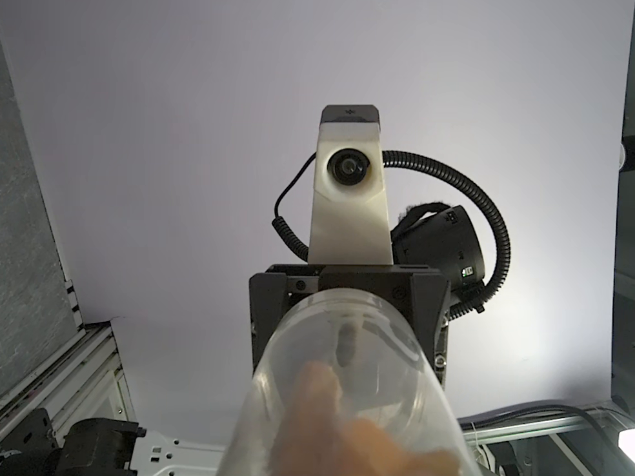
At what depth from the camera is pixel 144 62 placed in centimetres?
65.6

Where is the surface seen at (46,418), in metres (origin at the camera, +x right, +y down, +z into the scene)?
(-0.335, 0.211, 0.538)

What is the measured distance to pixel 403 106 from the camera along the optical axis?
686 millimetres

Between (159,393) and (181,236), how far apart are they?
27.5cm

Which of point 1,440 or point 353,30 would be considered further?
point 353,30

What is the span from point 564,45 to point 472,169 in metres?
0.218

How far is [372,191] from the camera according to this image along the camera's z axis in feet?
0.683

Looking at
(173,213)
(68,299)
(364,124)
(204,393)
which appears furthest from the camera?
(204,393)

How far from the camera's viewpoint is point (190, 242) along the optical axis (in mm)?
715

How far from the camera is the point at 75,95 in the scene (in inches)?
25.87

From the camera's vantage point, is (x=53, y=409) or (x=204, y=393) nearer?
(x=53, y=409)

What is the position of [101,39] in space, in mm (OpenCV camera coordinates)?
(-298, -255, 646)

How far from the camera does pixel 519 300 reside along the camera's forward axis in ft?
2.455

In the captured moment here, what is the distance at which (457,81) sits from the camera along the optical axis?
2.239 ft

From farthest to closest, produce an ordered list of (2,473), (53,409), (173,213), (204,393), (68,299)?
(204,393)
(173,213)
(68,299)
(53,409)
(2,473)

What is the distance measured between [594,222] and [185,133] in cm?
68.6

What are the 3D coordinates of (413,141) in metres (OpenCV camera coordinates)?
(0.153, -0.140, 0.696)

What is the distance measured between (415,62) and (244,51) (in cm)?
25.4

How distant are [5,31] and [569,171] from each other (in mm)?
852

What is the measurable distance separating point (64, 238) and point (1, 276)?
0.631 feet

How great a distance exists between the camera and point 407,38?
66.8 centimetres

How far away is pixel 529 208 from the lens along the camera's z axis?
72.0 centimetres

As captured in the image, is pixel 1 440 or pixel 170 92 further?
pixel 170 92
